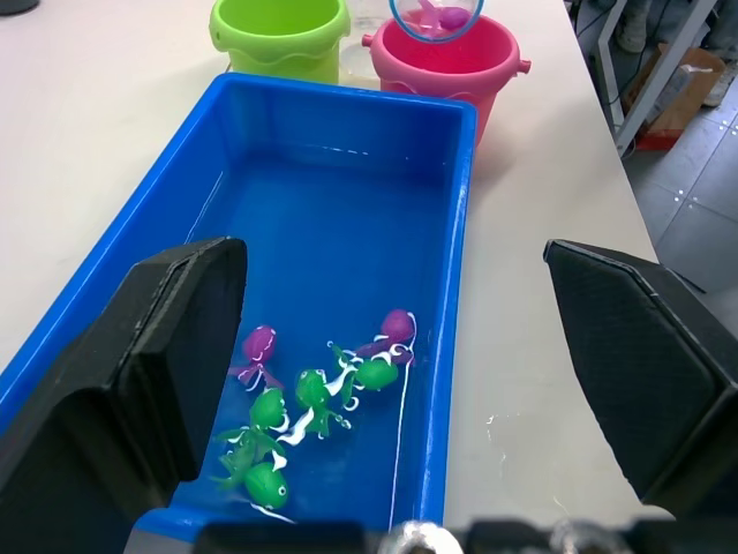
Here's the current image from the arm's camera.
Tell me the distance from the viewpoint to pixel 467,103. Round it. about 32 cm
If I'm looking through this camera, how far away is pixel 511,504? Round it. about 23 cm
I want to know how far pixel 601,419 is from the camera. Round it. about 8 cm
Let me know the depth of pixel 484,219. Round it. about 35 cm
camera to pixel 246,492 distance pls
Round it. about 21 cm
Estimate the camera's range to pixel 375,464. Round it. about 23 cm
